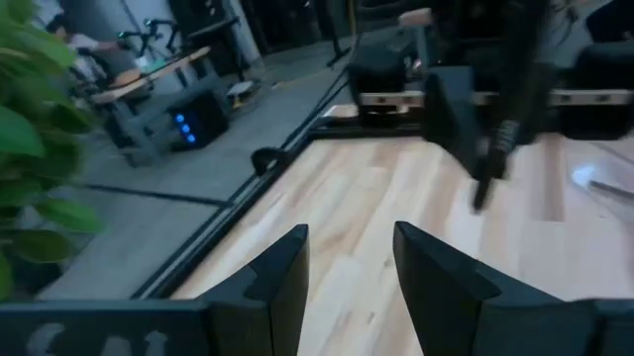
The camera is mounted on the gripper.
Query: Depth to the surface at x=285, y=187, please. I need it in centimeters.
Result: 65.4 cm
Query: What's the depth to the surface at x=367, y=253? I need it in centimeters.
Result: 44.3 cm
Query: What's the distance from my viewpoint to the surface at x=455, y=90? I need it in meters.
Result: 0.205 m
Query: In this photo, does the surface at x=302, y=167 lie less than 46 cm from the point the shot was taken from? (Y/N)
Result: N
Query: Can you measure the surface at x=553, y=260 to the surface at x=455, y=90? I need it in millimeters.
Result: 268 mm
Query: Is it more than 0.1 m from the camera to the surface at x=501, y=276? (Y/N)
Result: N
